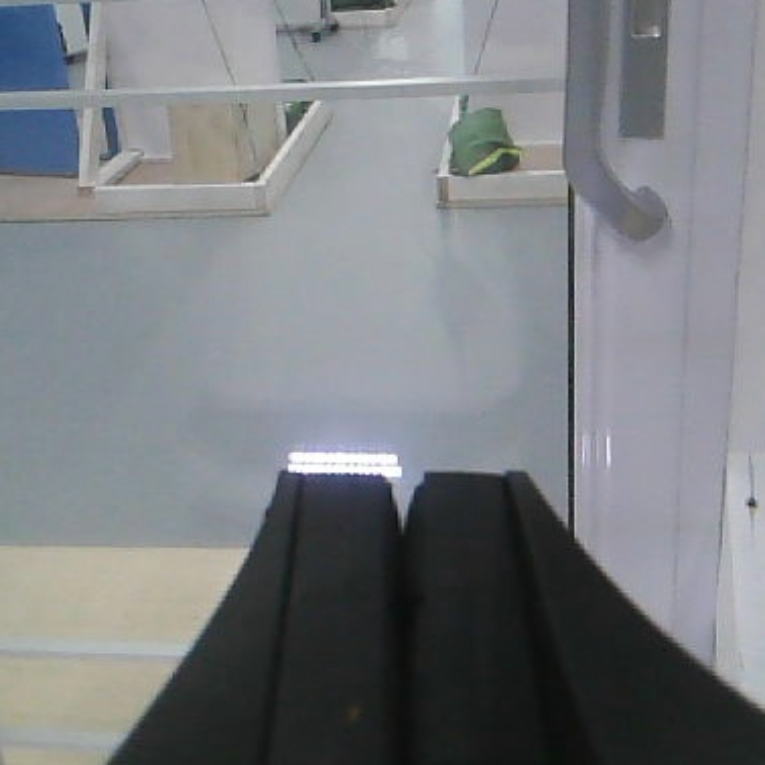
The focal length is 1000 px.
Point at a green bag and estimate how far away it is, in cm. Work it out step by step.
Location: (477, 136)
Opposite edges: (482, 108), (486, 173)
Span in the image = √((486 − 482)² + (173 − 108)²) = 65 px
Physical span ≈ 4.4 cm
Distance = focal length × physical span / span in the image = 1000 × 4.4 / 65 = 67.7 cm
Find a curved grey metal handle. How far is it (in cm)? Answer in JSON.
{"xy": [636, 214], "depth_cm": 63.5}
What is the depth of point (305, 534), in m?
0.098
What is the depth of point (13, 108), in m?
0.692
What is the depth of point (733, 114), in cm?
63.1
